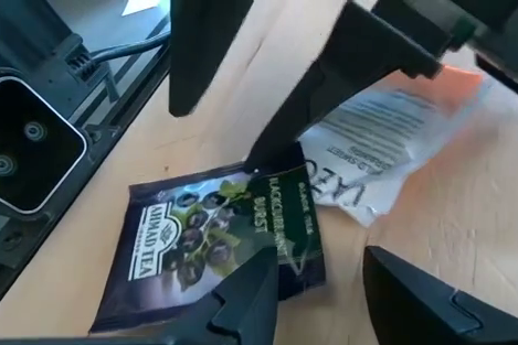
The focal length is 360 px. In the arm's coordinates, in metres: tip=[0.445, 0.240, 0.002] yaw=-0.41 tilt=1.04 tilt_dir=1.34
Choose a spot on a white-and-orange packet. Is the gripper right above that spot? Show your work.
White-and-orange packet: pixel (391, 130)
Where the gripper would land: (328, 265)
Offset right in the picture ≈ 0.028 m
Offset up in the picture ≈ 0.051 m
Picture right, in the arm's axes = (cos(yaw), sin(yaw)) = (cos(-0.41), sin(-0.41)) = (0.917, -0.399)
Picture up, in the arm's axes = (-sin(yaw), cos(yaw)) = (0.399, 0.917)
Move = offset right × picture right + offset up × picture up = 0.028 × (0.917, -0.399) + 0.051 × (0.399, 0.917) = (0.046, 0.036) m
Goal = tip + move = (0.445, 0.240) + (0.046, 0.036) = (0.491, 0.276) m
Length of the move = √(0.046² + 0.036²) = 0.058 m
Lined up (within 0.02 m)? 0.058 ≥ 0.02, so no
